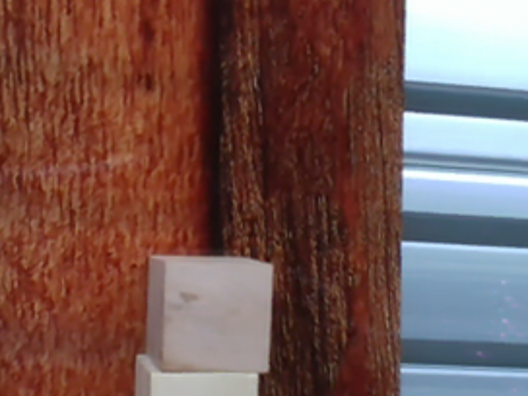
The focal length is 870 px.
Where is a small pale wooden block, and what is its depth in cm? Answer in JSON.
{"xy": [210, 292], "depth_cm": 23.4}
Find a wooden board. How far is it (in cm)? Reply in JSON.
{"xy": [84, 43], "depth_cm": 25.2}
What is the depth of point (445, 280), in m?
0.28
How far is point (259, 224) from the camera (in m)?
0.27
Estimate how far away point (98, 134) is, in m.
0.26
